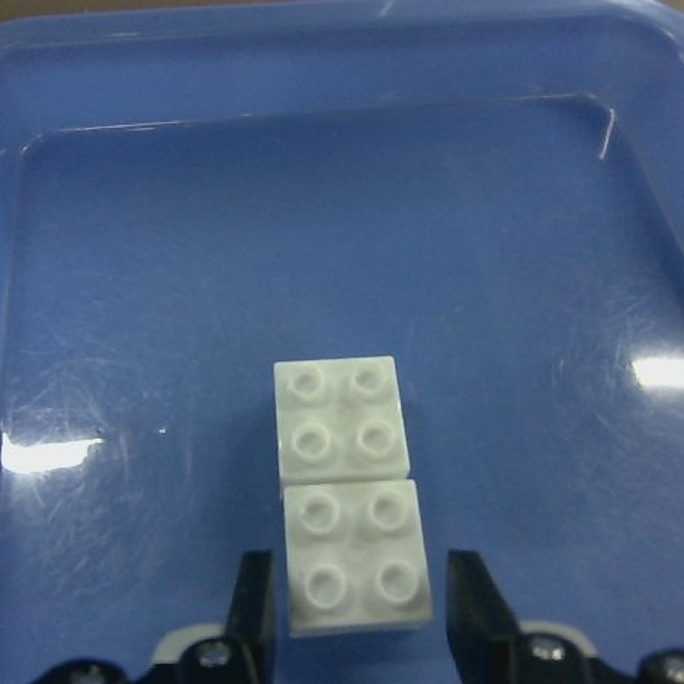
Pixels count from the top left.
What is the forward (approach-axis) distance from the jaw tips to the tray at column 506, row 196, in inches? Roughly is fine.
The tray at column 506, row 196 is 3in ahead.
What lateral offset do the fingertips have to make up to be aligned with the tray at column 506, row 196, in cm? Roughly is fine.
It's 6cm to the right.
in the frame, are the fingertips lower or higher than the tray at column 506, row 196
The fingertips are lower in the frame.
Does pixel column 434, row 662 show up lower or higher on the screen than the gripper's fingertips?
Pixel column 434, row 662 is lower in the shot.
